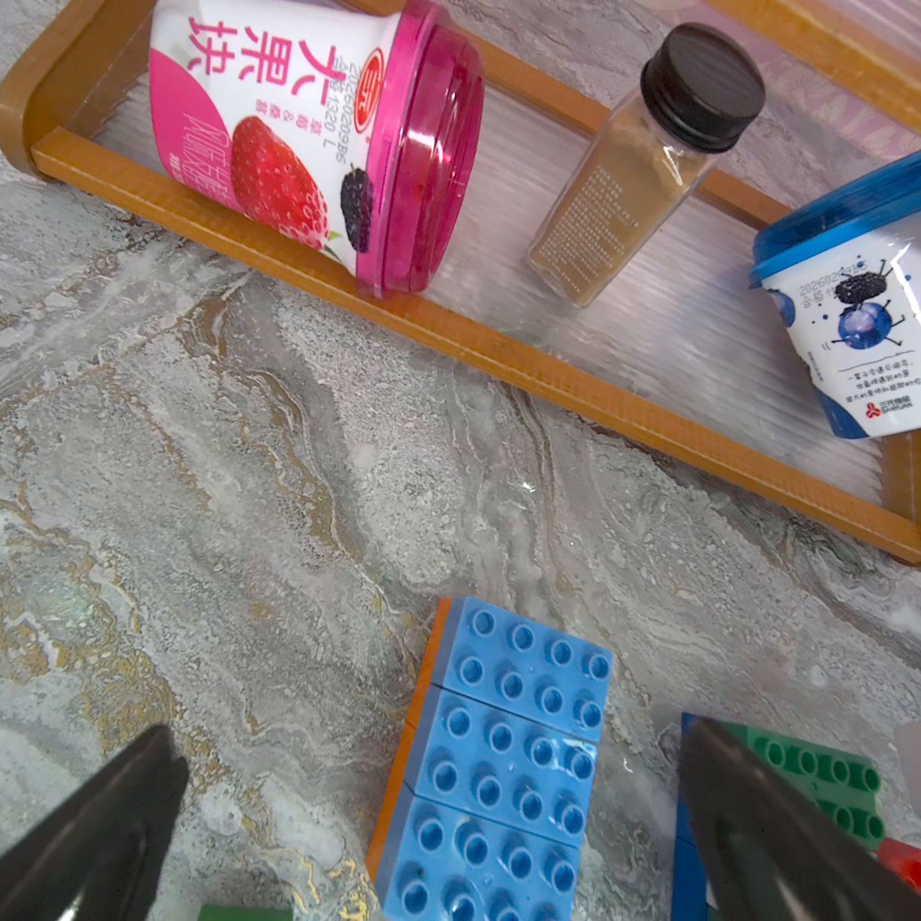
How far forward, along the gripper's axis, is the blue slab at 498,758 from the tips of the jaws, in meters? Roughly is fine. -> 0.05 m
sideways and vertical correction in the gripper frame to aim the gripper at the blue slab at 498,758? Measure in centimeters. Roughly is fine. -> right 2 cm; down 8 cm
